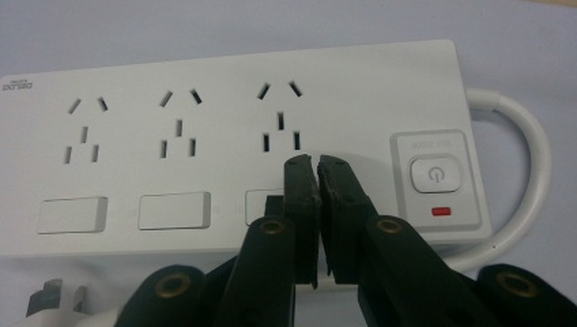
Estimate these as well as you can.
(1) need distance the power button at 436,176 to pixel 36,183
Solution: 16.6 cm
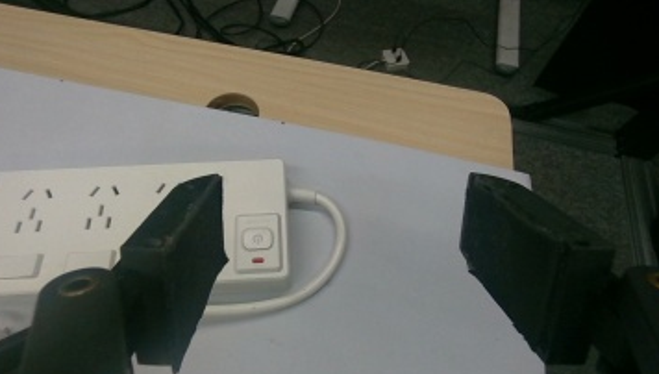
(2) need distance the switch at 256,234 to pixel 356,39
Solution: 118.7 cm
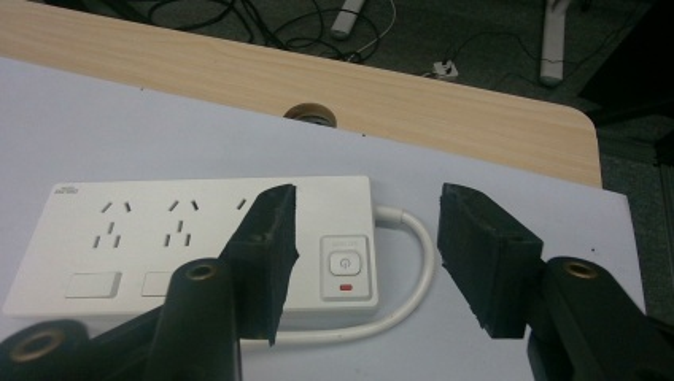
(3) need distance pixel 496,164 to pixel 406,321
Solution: 13.7 cm
